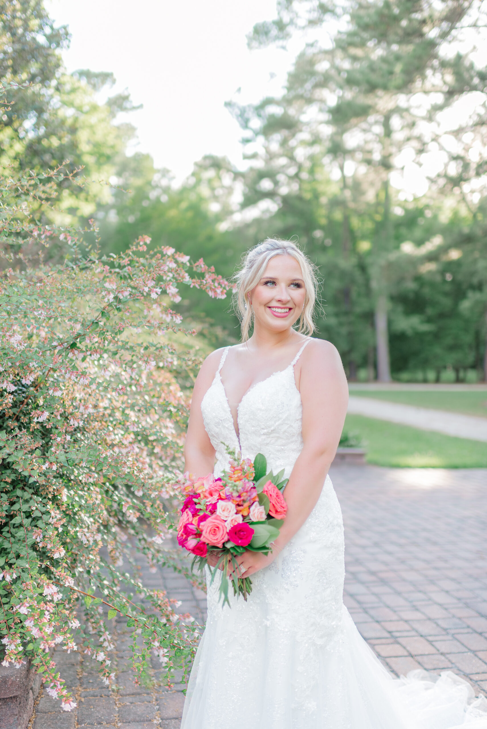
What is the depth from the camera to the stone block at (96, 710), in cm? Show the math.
Edge pixels: (76, 711), (115, 711)
Actual span across the line of sight ≈ 21.6 cm
Span in the image = 115 - 76 = 39 px
Focal length ≈ 580 px
Depth = focal length * actual span / span in the image = 580 * 21.6 / 39 = 321.2 cm
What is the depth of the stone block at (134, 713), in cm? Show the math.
Edge pixels: (118, 713), (155, 713)
Actual span across the line of sight ≈ 20.4 cm
Span in the image = 155 - 118 = 37 px
Depth = focal length * actual span / span in the image = 580 * 20.4 / 37 = 319.8 cm
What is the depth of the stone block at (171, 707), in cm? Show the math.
Edge pixels: (179, 692), (179, 722)
Actual span across the line of sight ≈ 17.0 cm
Span in the image = 722 - 692 = 30 px
Depth = focal length * actual span / span in the image = 580 * 17.0 / 30 = 328.7 cm
